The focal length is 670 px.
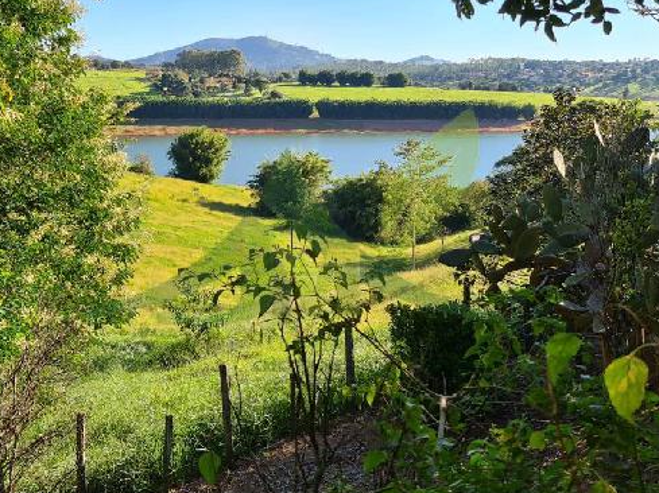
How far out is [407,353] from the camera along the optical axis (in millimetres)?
9407

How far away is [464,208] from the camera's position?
1810 inches

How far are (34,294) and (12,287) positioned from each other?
543 mm

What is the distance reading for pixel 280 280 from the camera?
2593mm

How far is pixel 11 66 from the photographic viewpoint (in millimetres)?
10964

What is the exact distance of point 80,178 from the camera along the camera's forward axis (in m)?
13.4

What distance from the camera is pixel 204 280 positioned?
8.97 feet

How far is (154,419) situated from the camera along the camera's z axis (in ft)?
42.1

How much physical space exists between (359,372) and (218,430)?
9.62 feet

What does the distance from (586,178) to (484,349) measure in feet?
15.2

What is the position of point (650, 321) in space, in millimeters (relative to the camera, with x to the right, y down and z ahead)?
(2465, 576, 5335)

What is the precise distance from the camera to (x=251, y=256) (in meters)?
2.67

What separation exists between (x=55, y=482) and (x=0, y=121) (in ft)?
17.4

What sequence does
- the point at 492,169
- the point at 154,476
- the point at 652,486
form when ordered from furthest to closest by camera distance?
the point at 492,169 > the point at 154,476 > the point at 652,486

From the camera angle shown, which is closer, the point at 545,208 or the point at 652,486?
the point at 652,486

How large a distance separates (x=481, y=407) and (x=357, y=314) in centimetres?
88

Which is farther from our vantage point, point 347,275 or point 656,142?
point 656,142

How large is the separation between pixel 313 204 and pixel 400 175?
40716 mm

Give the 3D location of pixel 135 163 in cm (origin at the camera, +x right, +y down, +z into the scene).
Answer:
(-1636, -697, 5504)

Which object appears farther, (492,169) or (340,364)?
(492,169)

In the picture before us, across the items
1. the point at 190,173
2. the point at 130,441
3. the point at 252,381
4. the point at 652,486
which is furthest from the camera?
the point at 190,173

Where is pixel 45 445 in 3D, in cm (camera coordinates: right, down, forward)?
(-374, 262, 857)

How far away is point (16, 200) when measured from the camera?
11994 millimetres
